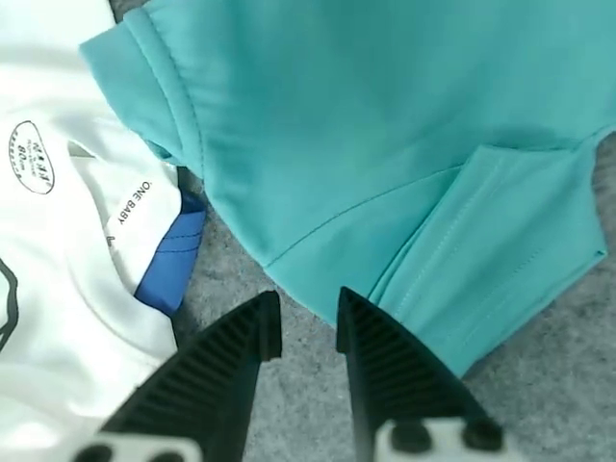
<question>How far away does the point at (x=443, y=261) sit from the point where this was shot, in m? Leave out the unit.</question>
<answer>0.192</answer>
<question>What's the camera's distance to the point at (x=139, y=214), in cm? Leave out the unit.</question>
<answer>19.3</answer>
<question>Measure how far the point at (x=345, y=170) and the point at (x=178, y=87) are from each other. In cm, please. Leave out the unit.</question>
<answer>7.4</answer>
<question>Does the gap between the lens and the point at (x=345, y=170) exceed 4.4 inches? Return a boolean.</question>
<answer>True</answer>
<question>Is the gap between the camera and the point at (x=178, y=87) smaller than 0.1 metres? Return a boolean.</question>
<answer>False</answer>
